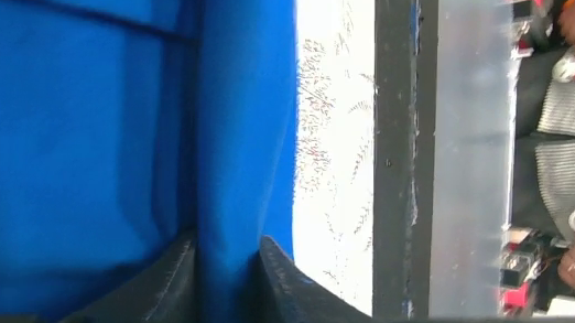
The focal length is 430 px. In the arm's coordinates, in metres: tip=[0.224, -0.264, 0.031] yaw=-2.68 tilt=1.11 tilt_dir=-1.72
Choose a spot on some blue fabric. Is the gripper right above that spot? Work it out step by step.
Blue fabric: pixel (61, 139)
Going straight down, the gripper lands at: (197, 240)
Offset right in the image ~ -0.052 m
Offset up in the image ~ 0.034 m
Image right, in the arm's axes = (cos(yaw), sin(yaw)) = (cos(-2.68), sin(-2.68)) = (-0.895, -0.445)
Image up, in the arm's axes = (-sin(yaw), cos(yaw)) = (0.445, -0.895)
Move = offset right * image right + offset up * image up = -0.052 * (-0.895, -0.445) + 0.034 * (0.445, -0.895) = (0.062, -0.007) m
Goal = tip + move = (0.224, -0.264) + (0.062, -0.007) = (0.286, -0.271) m
Length of the move = sqrt(0.062**2 + (-0.007)**2) = 0.062 m
Lined up (within 0.02 m)? 0.062 >= 0.02, so no
